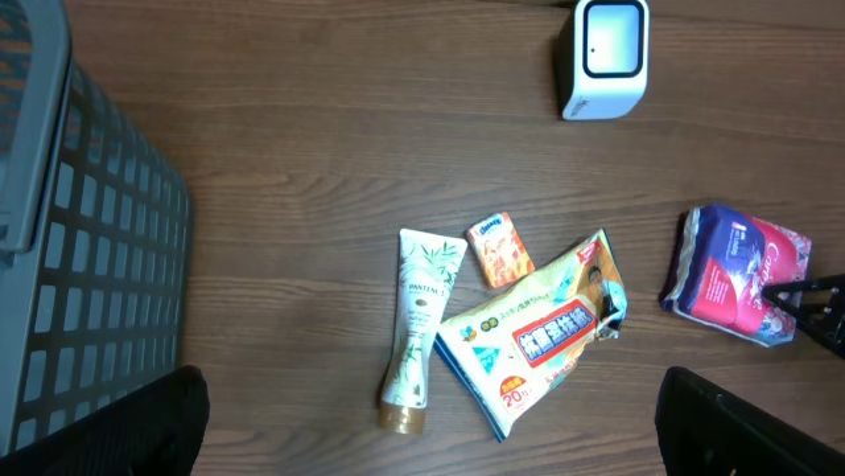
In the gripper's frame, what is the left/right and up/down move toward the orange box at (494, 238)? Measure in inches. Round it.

3 inches right, 5 inches down

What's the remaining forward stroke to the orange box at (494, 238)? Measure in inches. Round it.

14 inches

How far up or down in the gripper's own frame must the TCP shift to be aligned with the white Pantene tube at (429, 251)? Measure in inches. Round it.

6 inches down

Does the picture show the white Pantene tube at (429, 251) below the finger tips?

no

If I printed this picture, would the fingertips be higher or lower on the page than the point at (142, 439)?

higher

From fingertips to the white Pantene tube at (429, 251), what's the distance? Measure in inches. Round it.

15 inches

